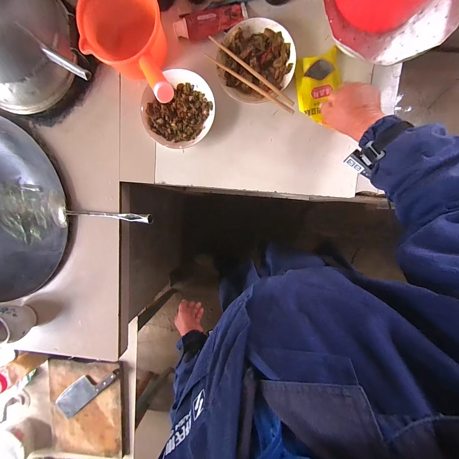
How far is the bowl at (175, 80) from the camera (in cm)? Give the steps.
Opposite edges: (177, 68), (177, 149)
Physical size: about 19.4 cm
Apparent size = 149 - 68 = 81 px
Focal length: about 220 px
Distance from the camera = focal length * physical size / apparent size = 220 * 19.4 / 81 = 52.7 cm
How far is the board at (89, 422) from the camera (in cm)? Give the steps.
Opposite edges: (85, 362), (85, 455)
Physical size: about 35.7 cm
Apparent size = 455 - 362 = 93 px
Distance from the camera = focal length * physical size / apparent size = 220 * 35.7 / 93 = 84.5 cm
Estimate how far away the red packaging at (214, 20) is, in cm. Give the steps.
Opposite edges: (174, 32), (246, 12)
Physical size: about 16.8 cm
Apparent size = sqrt((246 - 174)^2 + (32 - 12)^2) = 75 px
Distance from the camera = focal length * physical size / apparent size = 220 * 16.8 / 75 = 49.3 cm
